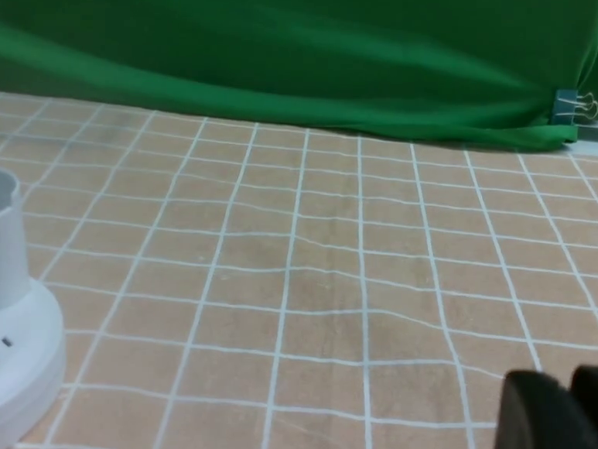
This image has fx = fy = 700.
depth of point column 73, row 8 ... 61.5 centimetres
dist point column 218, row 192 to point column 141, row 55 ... 18.6 centimetres
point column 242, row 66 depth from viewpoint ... 62.5 centimetres
